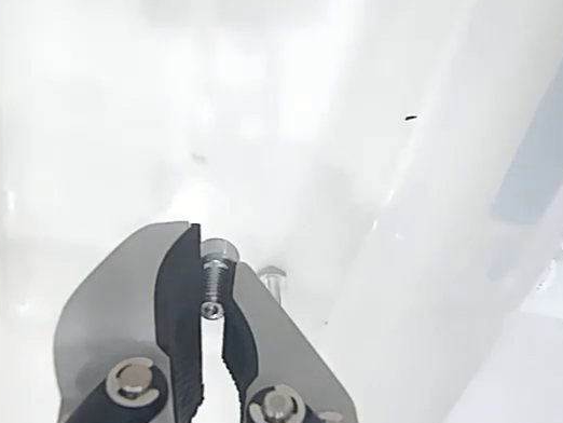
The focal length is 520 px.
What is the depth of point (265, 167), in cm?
22.2
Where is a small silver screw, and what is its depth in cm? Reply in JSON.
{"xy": [218, 253], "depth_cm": 13.9}
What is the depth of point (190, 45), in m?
0.20
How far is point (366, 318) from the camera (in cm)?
26.0
